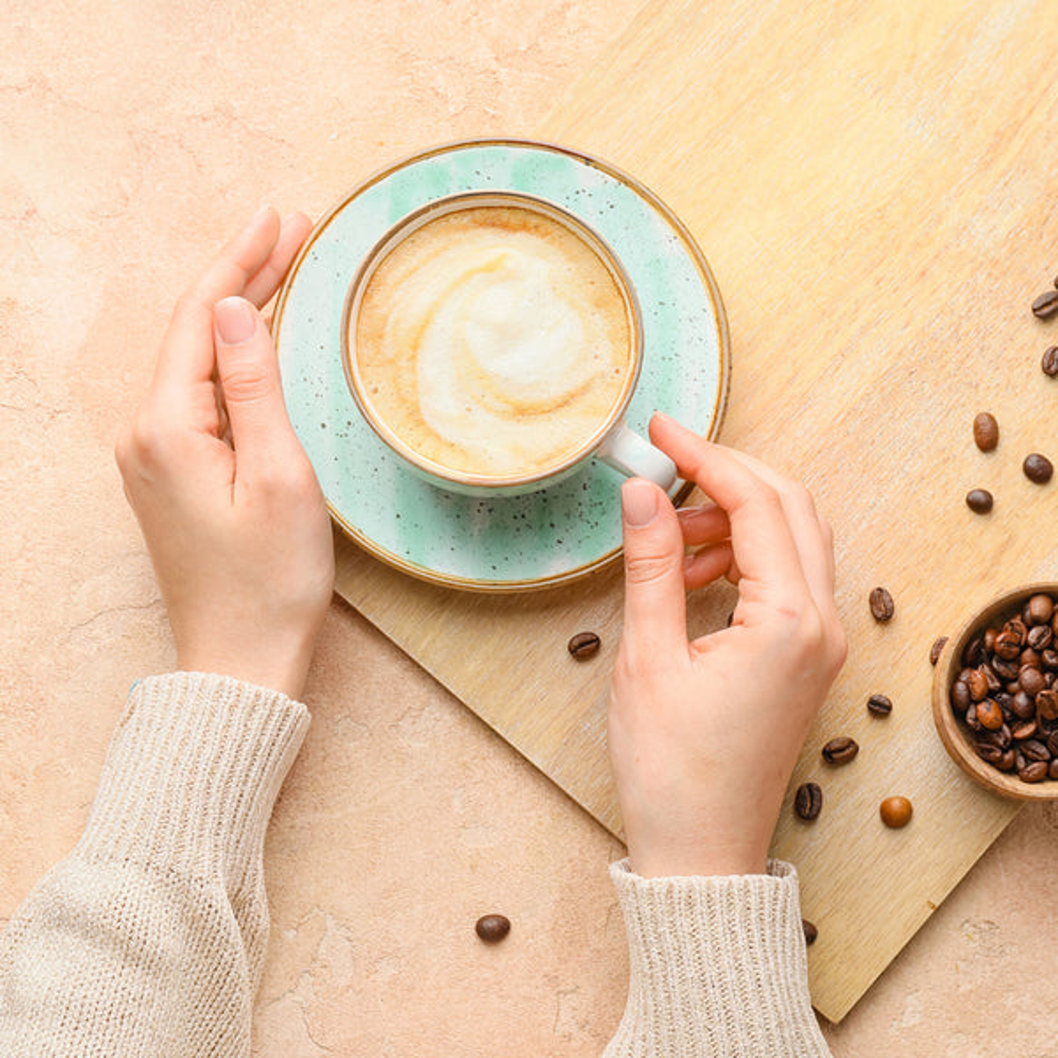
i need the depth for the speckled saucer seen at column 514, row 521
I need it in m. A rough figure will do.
0.62
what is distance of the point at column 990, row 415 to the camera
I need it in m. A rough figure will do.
0.65
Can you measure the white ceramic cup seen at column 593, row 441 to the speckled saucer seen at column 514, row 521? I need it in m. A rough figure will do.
0.06
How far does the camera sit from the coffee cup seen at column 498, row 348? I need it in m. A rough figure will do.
0.59
